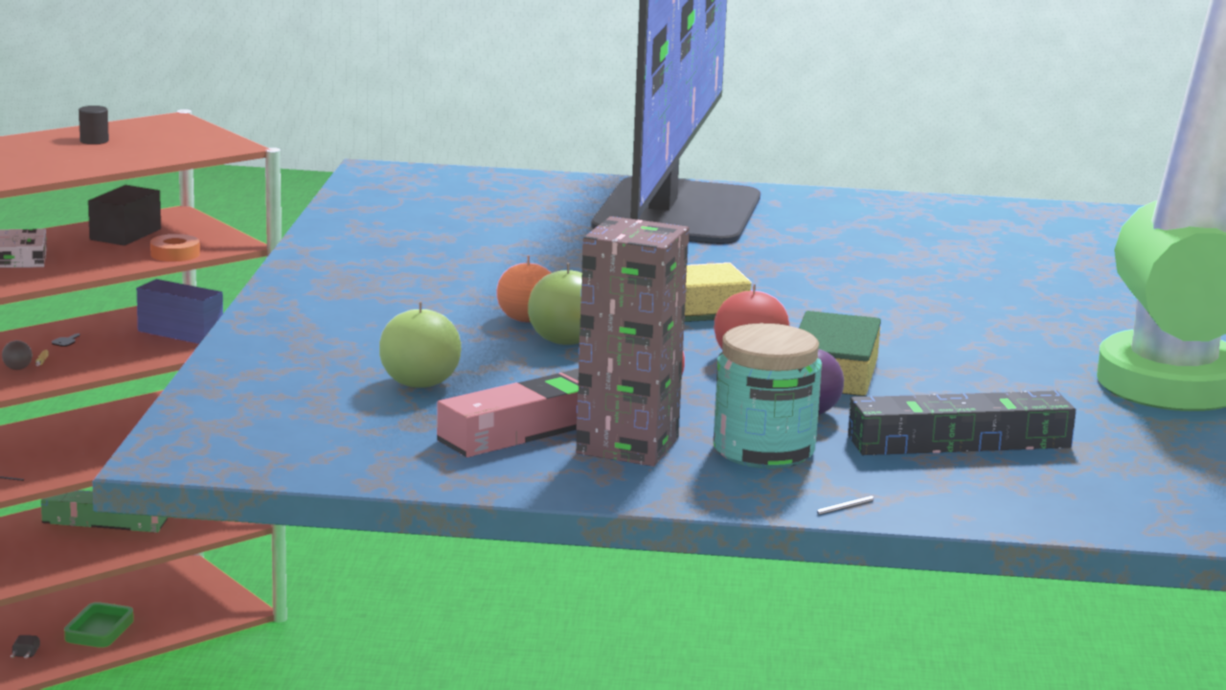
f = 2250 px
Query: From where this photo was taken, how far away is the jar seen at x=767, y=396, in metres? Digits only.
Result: 1.88
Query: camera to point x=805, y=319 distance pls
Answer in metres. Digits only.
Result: 2.15
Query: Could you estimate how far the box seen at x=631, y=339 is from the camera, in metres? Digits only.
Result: 1.87
